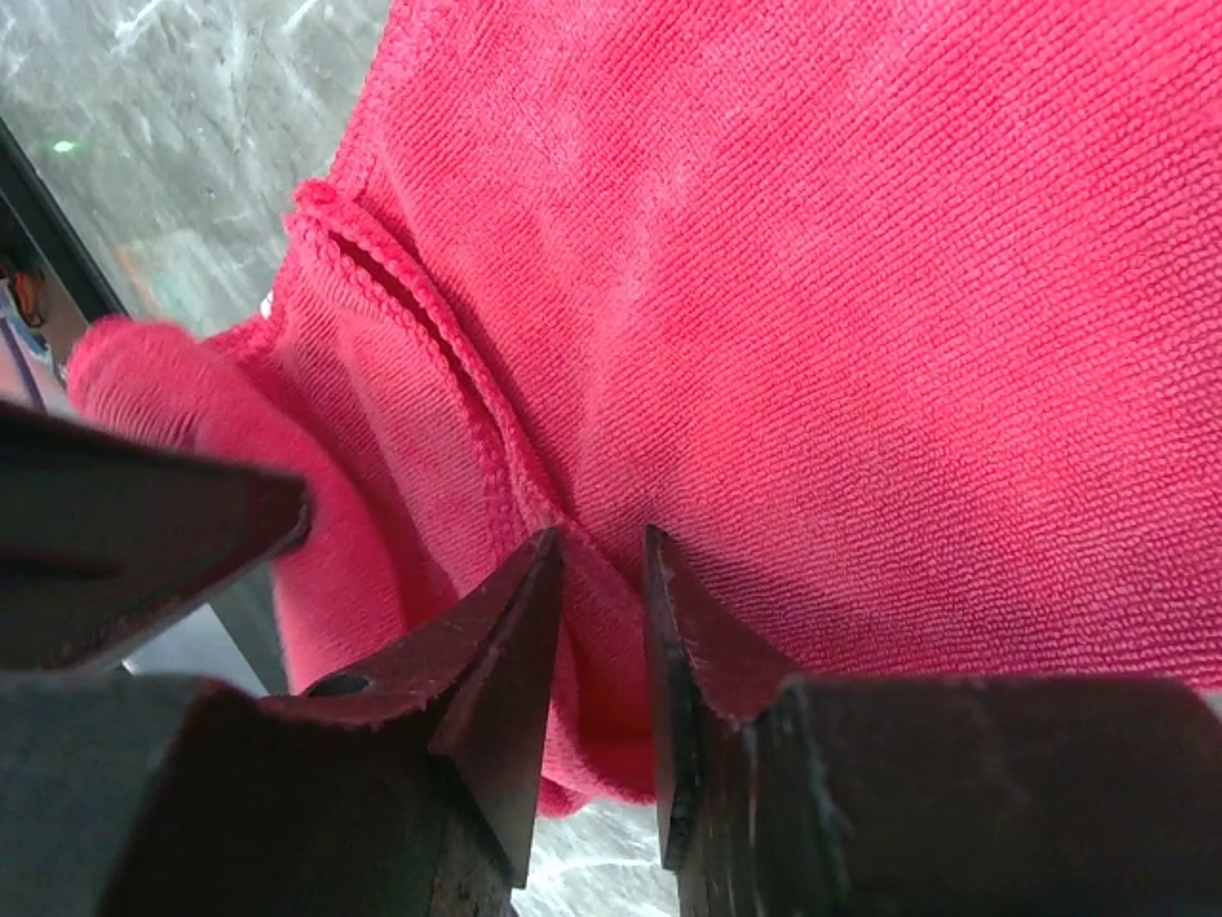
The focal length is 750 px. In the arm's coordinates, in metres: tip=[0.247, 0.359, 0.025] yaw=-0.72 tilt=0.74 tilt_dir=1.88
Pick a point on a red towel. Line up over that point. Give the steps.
Red towel: at (837, 291)
Where the gripper would land: (599, 547)
Offset right in the picture ≈ 0.039 m
Offset up in the picture ≈ 0.058 m
Picture right, in the arm's axes = (cos(yaw), sin(yaw)) = (cos(-0.72), sin(-0.72)) = (0.752, -0.659)
Picture up, in the arm's axes = (-sin(yaw), cos(yaw)) = (0.659, 0.752)
Move = offset right × picture right + offset up × picture up = 0.039 × (0.752, -0.659) + 0.058 × (0.659, 0.752) = (0.068, 0.018) m
New position = tip + move = (0.247, 0.359) + (0.068, 0.018) = (0.315, 0.377) m
Length of the move = √(0.068² + 0.018²) = 0.070 m
Already lined up (within 0.02 m)? 0.070 ≥ 0.02, so no
